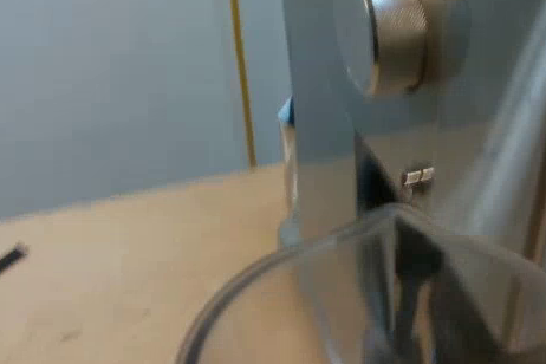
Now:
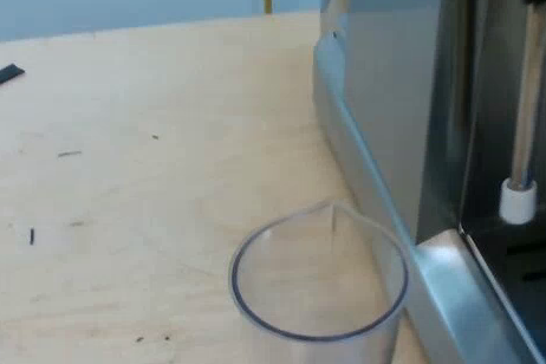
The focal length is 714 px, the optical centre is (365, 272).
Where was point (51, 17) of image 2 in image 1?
[47, 147]
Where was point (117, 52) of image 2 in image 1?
[109, 224]
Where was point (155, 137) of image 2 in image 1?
[147, 312]
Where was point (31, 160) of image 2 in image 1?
[38, 345]
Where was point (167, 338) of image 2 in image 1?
out of view
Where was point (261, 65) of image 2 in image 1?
[238, 227]
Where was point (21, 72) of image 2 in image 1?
[25, 253]
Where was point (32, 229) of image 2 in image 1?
out of view
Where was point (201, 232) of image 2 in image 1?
out of view
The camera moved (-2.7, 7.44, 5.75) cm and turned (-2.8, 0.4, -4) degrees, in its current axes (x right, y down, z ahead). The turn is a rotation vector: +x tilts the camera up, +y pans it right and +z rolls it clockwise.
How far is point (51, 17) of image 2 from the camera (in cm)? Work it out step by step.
Same point in image 1: (47, 147)
Lens distortion: small
Corrected for the turn = (47, 147) rotated by (2.8, -0.4, 4) degrees = (48, 88)
Parallax in y = 88 − 17 = 71 px
Pixels from centre = 88 − 272 = -184 px
Depth = (focal length × move down − pixels from centre × move ahead) / parallax = (714 × 7.44 − (-184) × 5.75) / 71 = (5312.16 − (-1058)) / 71 = 6370.16 / 71 = 89.7 cm
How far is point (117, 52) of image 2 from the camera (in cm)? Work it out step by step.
Same point in image 1: (109, 224)
Lens distortion: small
Corrected for the turn = (109, 224) rotated by (2.8, -0.4, 4) degrees = (107, 171)
Parallax in y = 171 − 52 = 119 px
Pixels from centre = 171 − 272 = -101 px
Depth = (focal length × move down − pixels from centre × move ahead) / parallax = (714 × 7.44 − (-101) × 5.75) / 119 = (5312.16 − (-580.75)) / 119 = 5892.91 / 119 = 49.5 cm
